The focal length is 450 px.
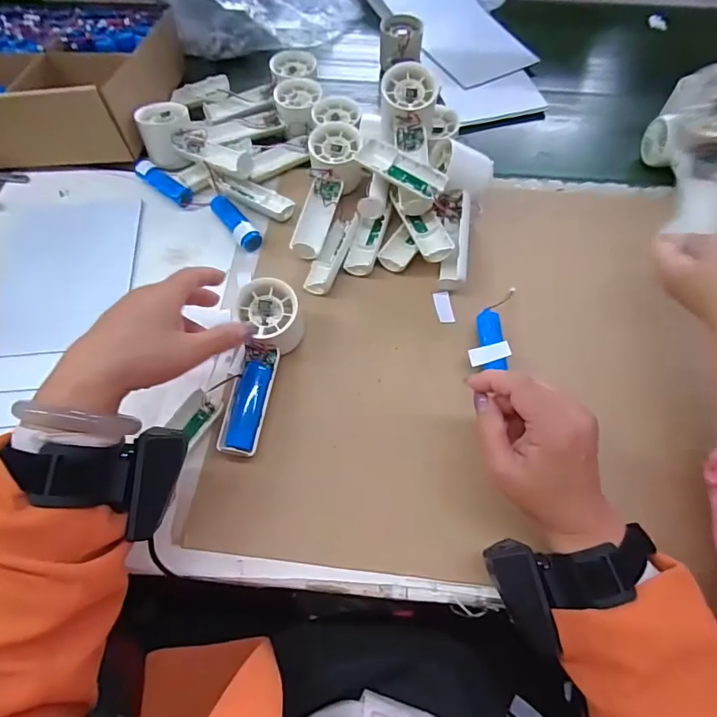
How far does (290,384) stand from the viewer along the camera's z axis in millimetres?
410

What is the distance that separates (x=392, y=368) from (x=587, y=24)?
87.6cm

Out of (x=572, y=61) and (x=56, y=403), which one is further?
(x=572, y=61)

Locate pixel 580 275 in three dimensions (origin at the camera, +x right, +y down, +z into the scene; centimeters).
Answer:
(23.8, -8.9, 48.3)

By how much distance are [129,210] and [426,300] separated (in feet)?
1.13

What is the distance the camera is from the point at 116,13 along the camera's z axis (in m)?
0.57

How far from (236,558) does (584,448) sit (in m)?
0.27

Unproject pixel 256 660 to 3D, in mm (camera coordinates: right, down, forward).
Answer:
(-71, 210, 312)

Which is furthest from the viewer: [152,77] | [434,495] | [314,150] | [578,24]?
[578,24]

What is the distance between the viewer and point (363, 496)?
0.39m

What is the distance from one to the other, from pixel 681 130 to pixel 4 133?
0.71 meters

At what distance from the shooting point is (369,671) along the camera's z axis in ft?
1.25

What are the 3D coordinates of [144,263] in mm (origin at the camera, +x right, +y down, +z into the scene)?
(-228, -101, 478)

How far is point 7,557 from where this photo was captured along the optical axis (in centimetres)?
24.2

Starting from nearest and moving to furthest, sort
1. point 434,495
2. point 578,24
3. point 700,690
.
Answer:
point 700,690 < point 434,495 < point 578,24

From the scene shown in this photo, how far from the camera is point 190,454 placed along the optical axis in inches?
14.91

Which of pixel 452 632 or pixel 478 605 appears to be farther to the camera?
pixel 452 632

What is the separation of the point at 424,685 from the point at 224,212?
48.3cm

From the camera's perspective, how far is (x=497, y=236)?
0.53 metres

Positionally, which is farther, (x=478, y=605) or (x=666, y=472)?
(x=666, y=472)

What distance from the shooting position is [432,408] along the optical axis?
1.302 ft

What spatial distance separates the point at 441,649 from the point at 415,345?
272 mm

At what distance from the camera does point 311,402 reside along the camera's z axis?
405 mm
